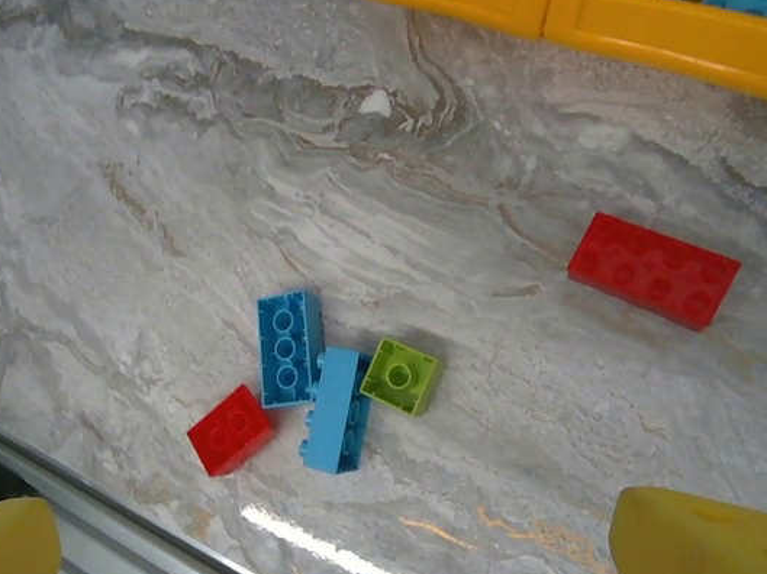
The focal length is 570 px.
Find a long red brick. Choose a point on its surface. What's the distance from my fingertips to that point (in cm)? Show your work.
Where the fingertips would meet: at (334, 520), depth ~ 9.3 cm
Long red brick: at (653, 270), depth ~ 25.6 cm
Forward = object depth - fingertip depth = 25.6 - 9.3 = 16.3 cm
Right of the fingertips ~ 14.7 cm
Down from the fingertips ~ -5.2 cm
Total distance = sqrt(forward**2 + right**2 + down**2) = sqrt(16.3**2 + 14.7**2 + (-5.2)**2) = 22.6 cm
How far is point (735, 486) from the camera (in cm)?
24.3
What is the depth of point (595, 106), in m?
0.298
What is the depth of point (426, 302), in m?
0.315
